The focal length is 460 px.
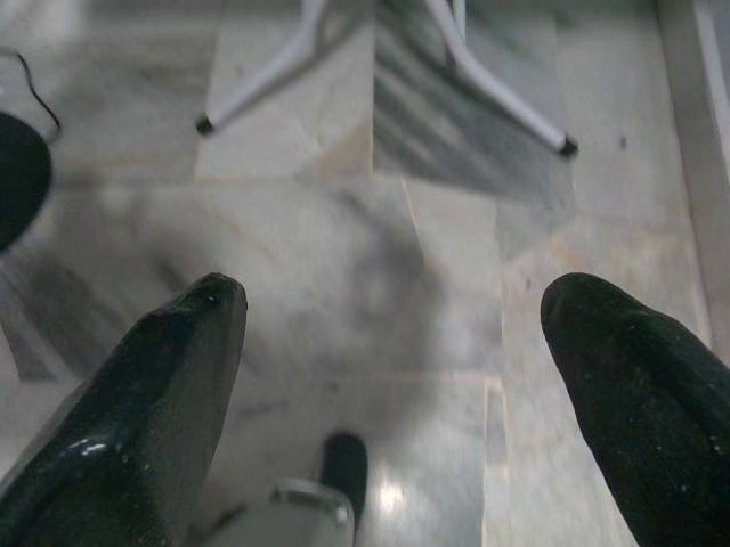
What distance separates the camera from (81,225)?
787 mm

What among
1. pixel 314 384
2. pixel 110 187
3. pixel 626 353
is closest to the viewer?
pixel 626 353

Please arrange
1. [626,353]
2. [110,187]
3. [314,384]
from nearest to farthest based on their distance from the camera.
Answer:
[626,353]
[314,384]
[110,187]

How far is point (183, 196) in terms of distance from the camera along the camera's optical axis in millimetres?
766

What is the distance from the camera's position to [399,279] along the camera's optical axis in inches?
27.09

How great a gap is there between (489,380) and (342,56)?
584 millimetres

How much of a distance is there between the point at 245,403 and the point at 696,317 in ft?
2.11

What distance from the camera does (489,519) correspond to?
0.60 metres

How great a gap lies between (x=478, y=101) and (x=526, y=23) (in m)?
0.20

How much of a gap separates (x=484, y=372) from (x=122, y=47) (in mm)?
850

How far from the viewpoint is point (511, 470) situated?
61.0cm

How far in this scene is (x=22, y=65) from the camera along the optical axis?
86.9 centimetres

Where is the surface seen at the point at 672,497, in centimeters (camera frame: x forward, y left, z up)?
(6.2, -4.1, -3.1)

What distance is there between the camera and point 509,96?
694 mm

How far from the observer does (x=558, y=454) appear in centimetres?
61.2

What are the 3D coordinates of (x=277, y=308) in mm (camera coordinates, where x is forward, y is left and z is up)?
(685, 127, -62)

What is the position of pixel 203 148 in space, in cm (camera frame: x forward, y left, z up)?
(78.5, 27.0, 19.6)

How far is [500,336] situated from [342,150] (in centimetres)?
37.6

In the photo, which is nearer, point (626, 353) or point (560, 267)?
point (626, 353)

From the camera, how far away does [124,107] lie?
830mm

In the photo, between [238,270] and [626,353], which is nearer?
[626,353]

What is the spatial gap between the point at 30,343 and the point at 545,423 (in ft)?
2.48
